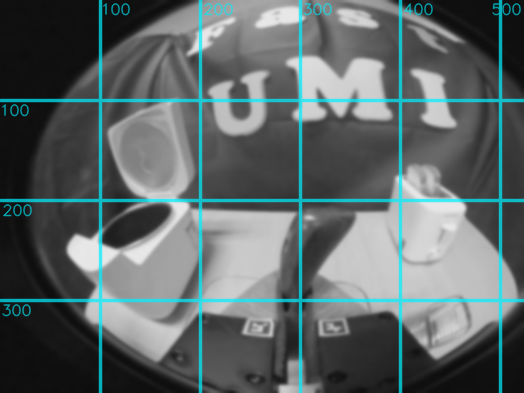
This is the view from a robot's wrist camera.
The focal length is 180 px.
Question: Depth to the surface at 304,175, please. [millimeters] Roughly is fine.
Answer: 664 mm

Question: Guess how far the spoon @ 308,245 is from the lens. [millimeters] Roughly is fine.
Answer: 77 mm

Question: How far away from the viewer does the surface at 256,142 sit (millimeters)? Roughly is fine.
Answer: 662 mm

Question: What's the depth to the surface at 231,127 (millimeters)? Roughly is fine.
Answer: 660 mm

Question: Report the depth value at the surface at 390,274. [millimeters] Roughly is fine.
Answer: 261 mm

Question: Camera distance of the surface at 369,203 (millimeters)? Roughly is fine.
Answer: 623 mm

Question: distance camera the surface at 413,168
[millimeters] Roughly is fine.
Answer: 308 mm

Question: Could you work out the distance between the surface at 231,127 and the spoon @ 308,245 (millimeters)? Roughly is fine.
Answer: 691 mm

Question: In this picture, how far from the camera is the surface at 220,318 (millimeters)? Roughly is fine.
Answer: 67 mm

